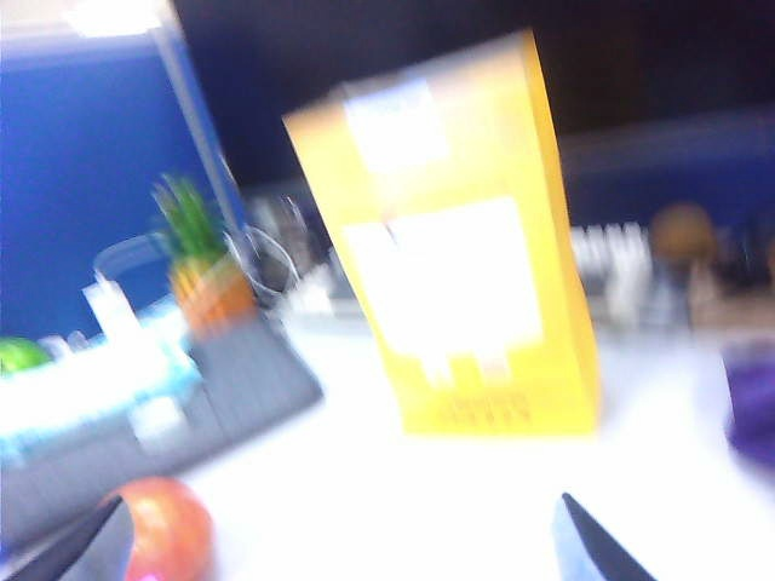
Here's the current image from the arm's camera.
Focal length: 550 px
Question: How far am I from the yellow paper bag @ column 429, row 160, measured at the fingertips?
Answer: Around 252mm

